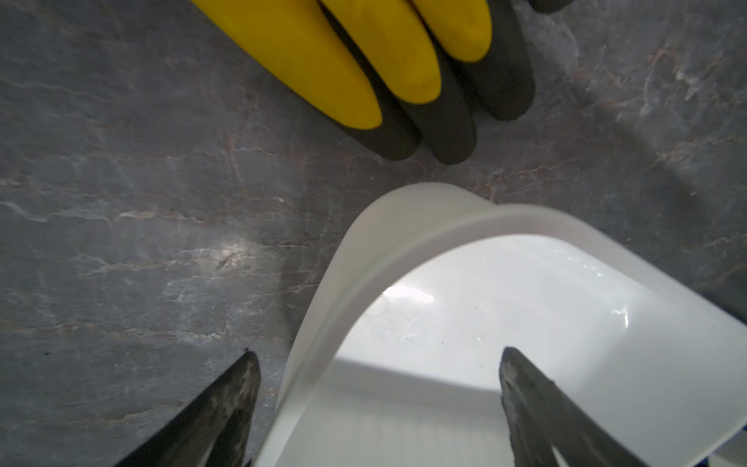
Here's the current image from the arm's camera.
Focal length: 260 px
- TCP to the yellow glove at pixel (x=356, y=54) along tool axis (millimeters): 30
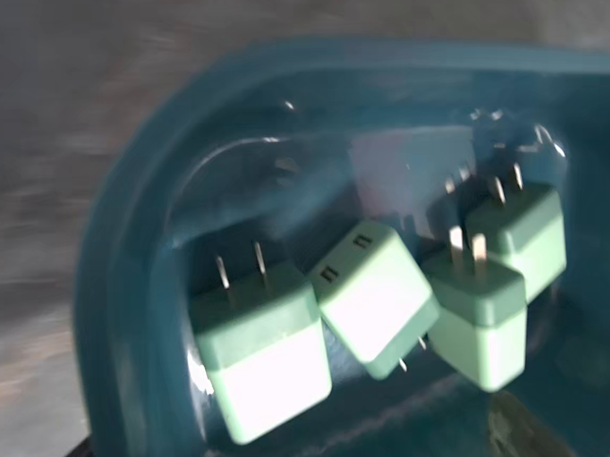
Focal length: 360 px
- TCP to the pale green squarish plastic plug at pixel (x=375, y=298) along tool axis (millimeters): 51
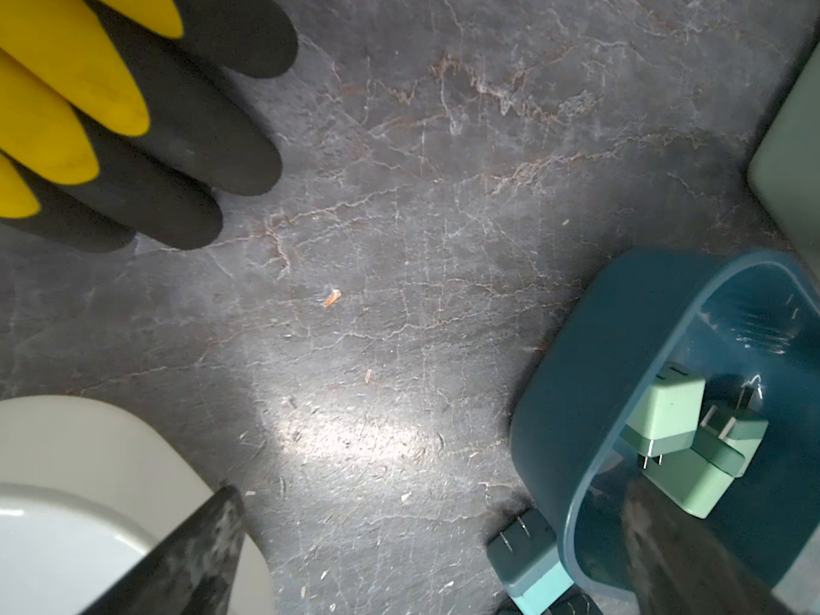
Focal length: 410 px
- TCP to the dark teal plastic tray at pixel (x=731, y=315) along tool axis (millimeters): 159
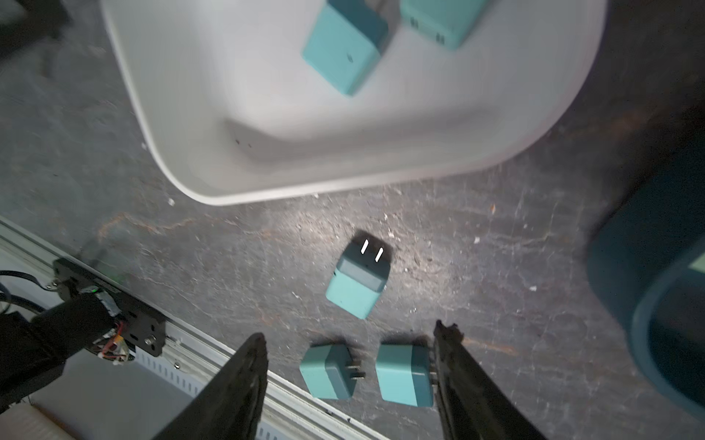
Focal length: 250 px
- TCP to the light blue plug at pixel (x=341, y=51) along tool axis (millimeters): 124
